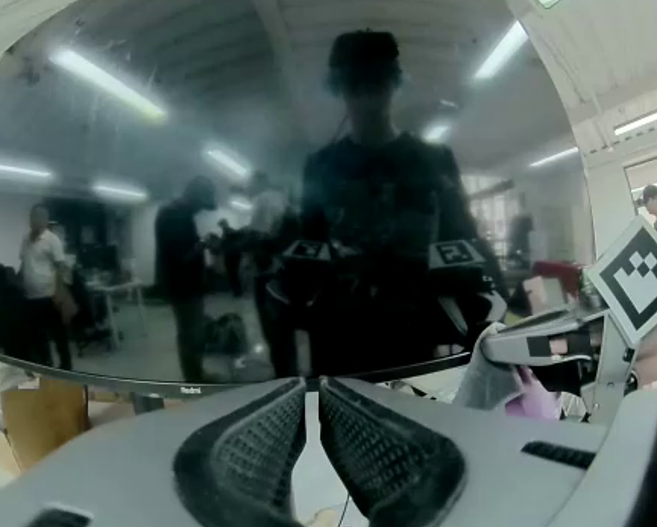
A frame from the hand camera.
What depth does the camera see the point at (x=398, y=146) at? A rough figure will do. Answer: 0.20 meters
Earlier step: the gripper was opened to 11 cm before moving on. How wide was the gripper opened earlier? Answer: It was opened to 11 cm.
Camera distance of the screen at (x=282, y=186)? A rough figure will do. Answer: 0.21 meters
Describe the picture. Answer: A gripper with two dark textured fingers faces a large, glossy dark screen that reflects a room with several people and bright ceiling lights.
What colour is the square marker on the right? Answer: Black and white
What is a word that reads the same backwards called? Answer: It is called a palindrome.
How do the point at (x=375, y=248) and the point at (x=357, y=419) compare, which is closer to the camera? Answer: the point at (x=357, y=419)
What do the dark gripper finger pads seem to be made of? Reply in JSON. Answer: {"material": "rubber"}
